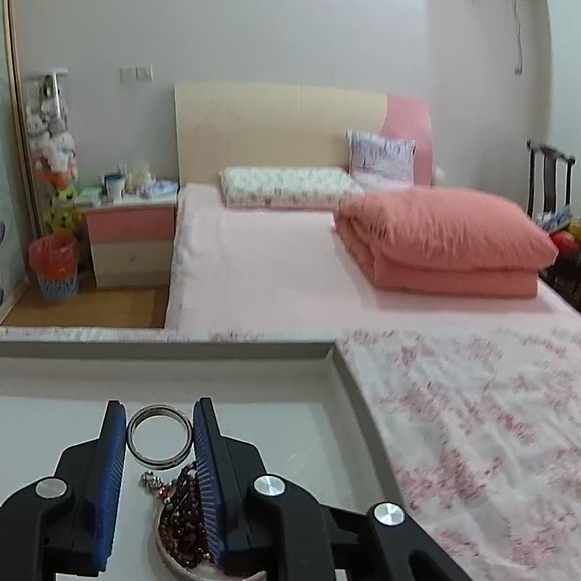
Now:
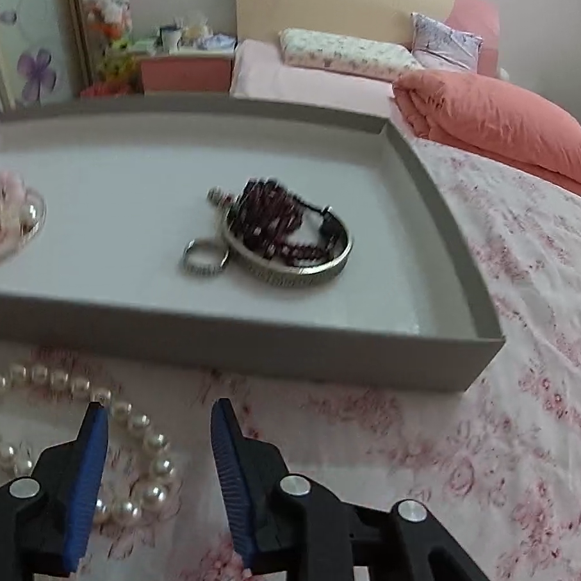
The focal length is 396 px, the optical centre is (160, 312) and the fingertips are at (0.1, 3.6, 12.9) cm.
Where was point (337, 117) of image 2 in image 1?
[280, 350]
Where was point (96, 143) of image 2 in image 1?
[27, 386]
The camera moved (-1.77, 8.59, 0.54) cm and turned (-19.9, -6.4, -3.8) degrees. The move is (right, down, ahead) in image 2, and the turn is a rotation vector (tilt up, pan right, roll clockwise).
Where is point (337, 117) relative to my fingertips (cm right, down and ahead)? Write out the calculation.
Match in image 1: (280, 350)
Lens distortion: too large to triangulate
Estimated depth ≈ 24.8 cm
Right of the camera ≈ 13.2 cm
Down from the camera ≈ -14.6 cm
Offset = (right, down, depth) - fingertips = (13.2, -14.6, 24.8) - (0.1, 3.6, 12.9) = (13.1, -18.2, 11.9) cm
Between the fingers? no
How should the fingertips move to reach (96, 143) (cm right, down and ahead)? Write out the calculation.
Match in image 1: (27, 386)
Lens distortion: too large to triangulate
Estimated depth ≈ 29.3 cm
Right of the camera ≈ -5.1 cm
Down from the camera ≈ -13.5 cm
Offset = (right, down, depth) - fingertips = (-5.1, -13.5, 29.3) - (0.1, 3.6, 12.9) = (-5.2, -17.1, 16.4) cm
Between the fingers? no
